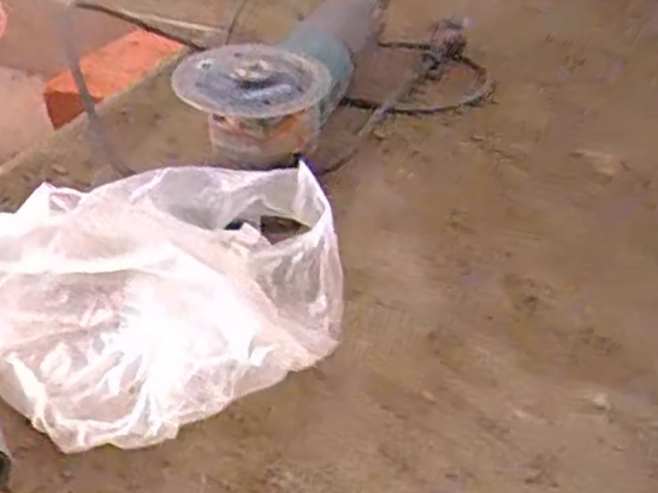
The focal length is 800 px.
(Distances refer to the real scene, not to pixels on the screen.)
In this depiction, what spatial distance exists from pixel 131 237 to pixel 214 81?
0.125 meters

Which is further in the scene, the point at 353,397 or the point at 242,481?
the point at 353,397

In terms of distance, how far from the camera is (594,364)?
41.0cm

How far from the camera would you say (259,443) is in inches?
14.45

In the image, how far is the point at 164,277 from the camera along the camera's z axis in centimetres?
39.0

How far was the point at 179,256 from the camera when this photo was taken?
39.5cm

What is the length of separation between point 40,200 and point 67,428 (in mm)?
146

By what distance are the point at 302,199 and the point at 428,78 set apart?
338 millimetres

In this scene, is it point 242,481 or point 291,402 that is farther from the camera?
point 291,402

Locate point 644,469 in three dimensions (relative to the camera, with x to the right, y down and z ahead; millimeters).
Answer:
(141, 100, 358)

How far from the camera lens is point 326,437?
370 millimetres

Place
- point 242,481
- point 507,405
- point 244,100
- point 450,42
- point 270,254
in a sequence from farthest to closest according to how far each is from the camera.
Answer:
point 450,42 → point 244,100 → point 270,254 → point 507,405 → point 242,481

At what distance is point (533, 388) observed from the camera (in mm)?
397

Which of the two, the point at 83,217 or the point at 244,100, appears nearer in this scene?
the point at 83,217

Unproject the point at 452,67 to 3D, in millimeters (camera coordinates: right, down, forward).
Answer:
(112, -162, 723)

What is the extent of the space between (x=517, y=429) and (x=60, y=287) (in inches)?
9.44

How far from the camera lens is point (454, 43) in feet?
2.392

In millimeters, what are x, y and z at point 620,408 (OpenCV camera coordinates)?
(141, 79, 389)

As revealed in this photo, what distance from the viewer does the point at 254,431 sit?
37.3cm

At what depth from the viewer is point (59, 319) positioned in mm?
412

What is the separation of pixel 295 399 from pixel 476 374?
3.61 inches

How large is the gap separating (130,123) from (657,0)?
57.3cm

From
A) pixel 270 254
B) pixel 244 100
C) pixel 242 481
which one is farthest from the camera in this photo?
pixel 244 100
